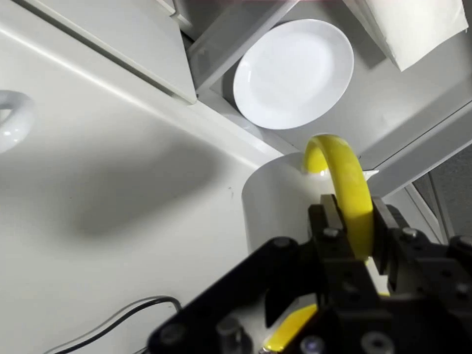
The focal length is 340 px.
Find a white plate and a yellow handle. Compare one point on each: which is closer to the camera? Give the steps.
White plate: pixel (294, 69), depth ≈ 50.7 cm
Yellow handle: pixel (329, 153), depth ≈ 16.6 cm
Compare the depths: 16.6 < 50.7
Answer: yellow handle
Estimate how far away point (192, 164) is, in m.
0.313
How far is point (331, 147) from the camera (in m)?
0.168
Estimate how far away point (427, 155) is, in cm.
75.3
